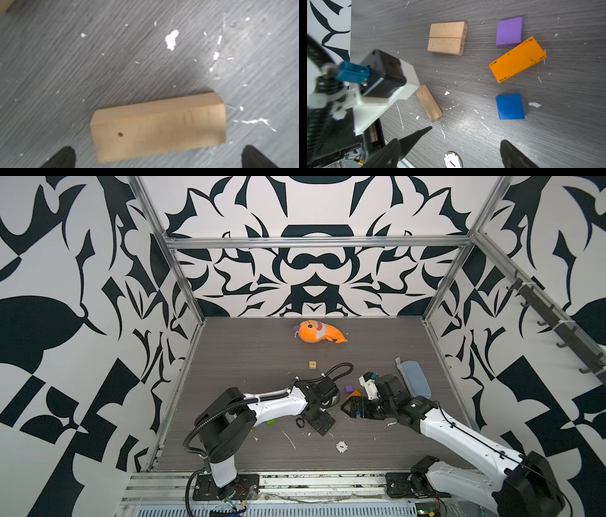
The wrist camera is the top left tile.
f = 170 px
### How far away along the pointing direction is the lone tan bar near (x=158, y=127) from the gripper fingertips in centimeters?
Estimated 0.9 centimetres.

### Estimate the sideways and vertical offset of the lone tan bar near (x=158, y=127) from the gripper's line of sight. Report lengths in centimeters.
0.3 centimetres right and 1.2 centimetres up in the gripper's own frame.

